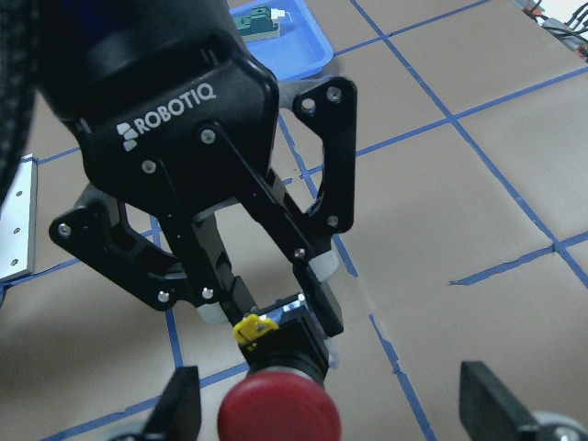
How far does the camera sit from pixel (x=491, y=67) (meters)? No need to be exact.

0.69

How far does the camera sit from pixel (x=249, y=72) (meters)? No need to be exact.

0.15

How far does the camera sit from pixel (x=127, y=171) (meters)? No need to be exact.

0.16

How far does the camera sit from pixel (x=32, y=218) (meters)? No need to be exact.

0.68

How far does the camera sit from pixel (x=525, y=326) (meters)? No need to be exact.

0.47

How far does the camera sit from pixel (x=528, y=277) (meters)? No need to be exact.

0.50

